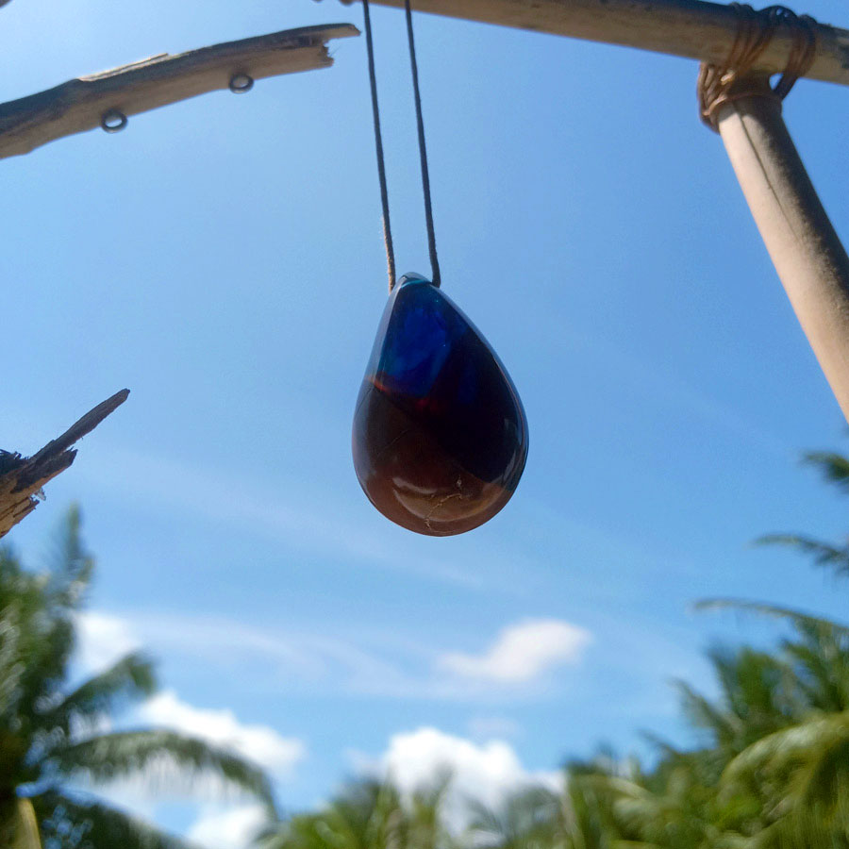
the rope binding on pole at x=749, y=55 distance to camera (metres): 0.414
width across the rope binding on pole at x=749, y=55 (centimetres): 5.0
